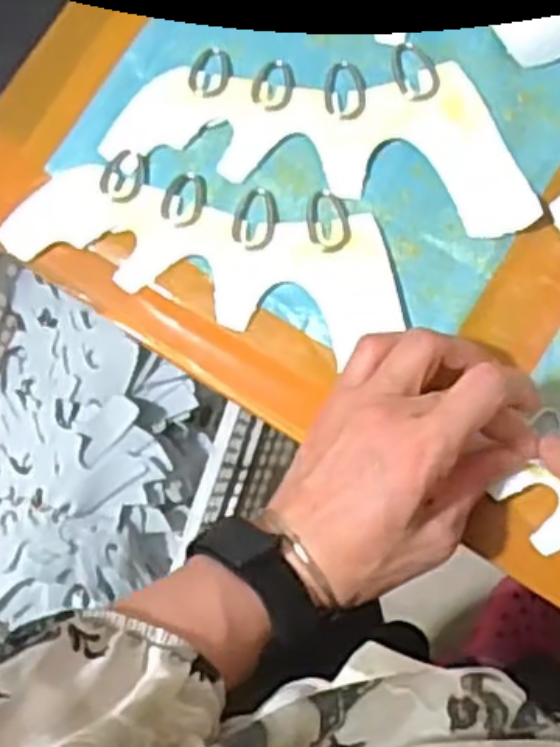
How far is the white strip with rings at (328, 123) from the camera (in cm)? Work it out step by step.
Endpoints: (113, 120), (543, 212)
Physical size ≈ 22.5 cm
Size in the image = √((543 - 113)² + (212 - 120)²) = 440 px
Focal length ≈ 930 px
Distance from the camera = focal length · physical size / size in the image = 930 · 22.5 / 440 = 47.6 cm
